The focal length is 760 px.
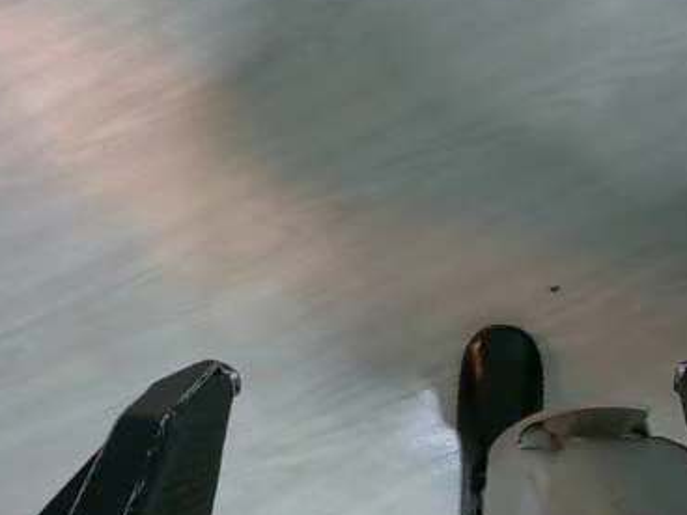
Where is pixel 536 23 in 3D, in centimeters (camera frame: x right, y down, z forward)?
(15.4, -18.7, 59.7)

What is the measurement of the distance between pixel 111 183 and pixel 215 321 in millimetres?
141

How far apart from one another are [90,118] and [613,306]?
44.9cm

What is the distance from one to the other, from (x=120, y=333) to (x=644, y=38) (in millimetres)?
485

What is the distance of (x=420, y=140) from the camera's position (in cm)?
60.8

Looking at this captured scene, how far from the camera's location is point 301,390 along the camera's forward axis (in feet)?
2.026

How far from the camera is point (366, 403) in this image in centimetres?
61.3

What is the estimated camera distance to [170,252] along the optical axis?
0.629m

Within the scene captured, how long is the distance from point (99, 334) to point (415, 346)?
0.257 meters

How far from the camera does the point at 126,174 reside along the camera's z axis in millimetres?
633

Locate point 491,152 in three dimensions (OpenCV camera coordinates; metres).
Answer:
(0.119, -0.084, 0.602)

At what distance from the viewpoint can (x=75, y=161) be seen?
2.092 feet

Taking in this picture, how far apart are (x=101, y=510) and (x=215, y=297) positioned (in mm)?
554

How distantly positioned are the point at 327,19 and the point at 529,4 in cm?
16.2

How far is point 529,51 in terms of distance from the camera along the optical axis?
598 millimetres

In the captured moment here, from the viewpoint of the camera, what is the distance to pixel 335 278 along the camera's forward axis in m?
0.615

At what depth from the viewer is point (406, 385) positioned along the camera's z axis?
0.610m

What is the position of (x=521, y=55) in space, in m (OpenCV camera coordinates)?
(0.143, -0.162, 0.599)
